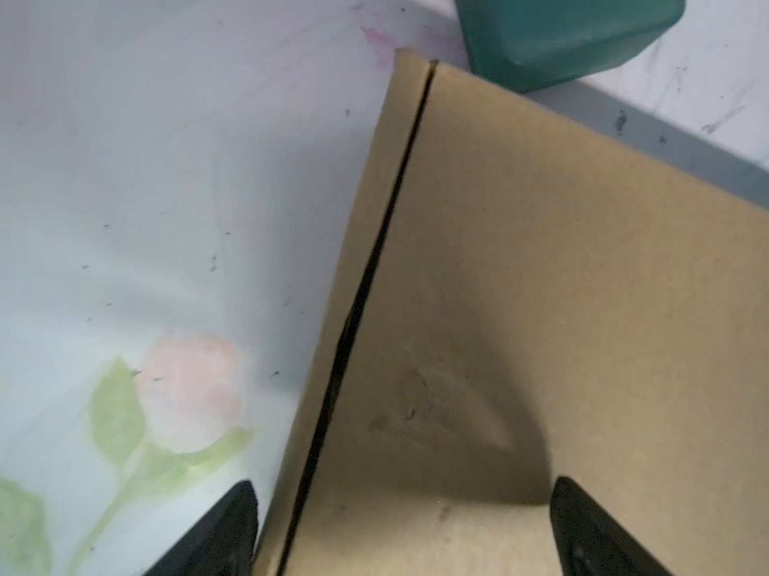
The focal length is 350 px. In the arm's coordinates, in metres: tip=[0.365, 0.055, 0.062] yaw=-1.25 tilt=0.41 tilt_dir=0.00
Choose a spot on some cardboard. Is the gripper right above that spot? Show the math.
Cardboard: pixel (646, 328)
Spot straight below the gripper: (397, 495)
Error right in the picture ≈ 0.070 m
Error up in the picture ≈ 0.040 m
Picture right, in the arm's axes = (cos(yaw), sin(yaw)) = (cos(-1.25), sin(-1.25)) = (0.315, -0.949)
Picture up, in the arm's axes = (-sin(yaw), cos(yaw)) = (0.949, 0.315)
Move = error right × picture right + error up × picture up = 0.070 × (0.315, -0.949) + 0.040 × (0.949, 0.315) = (0.060, -0.054) m
Target = tip + move = (0.365, 0.055) + (0.060, -0.054) = (0.425, 0.001) m
Length of the move = √(0.060² + (-0.054)²) = 0.081 m
Lined up (within 0.02 m)? 0.081 ≥ 0.02, so no
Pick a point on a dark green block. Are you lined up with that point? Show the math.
Dark green block: pixel (562, 12)
Spot straight below the gripper: (397, 495)
Error right in the picture ≈ 0.058 m
Error up in the picture ≈ 0.134 m
Picture right, in the arm's axes = (cos(yaw), sin(yaw)) = (cos(-1.25), sin(-1.25)) = (0.315, -0.949)
Picture up, in the arm's axes = (-sin(yaw), cos(yaw)) = (0.949, 0.315)
Move = error right × picture right + error up × picture up = 0.058 × (0.315, -0.949) + 0.134 × (0.949, 0.315) = (0.145, -0.013) m
Target = tip + move = (0.365, 0.055) + (0.145, -0.013) = (0.510, 0.042) m
Length of the move = √(0.145² + (-0.013)²) = 0.146 m
Lined up (within 0.02 m)? 0.146 ≥ 0.02, so no
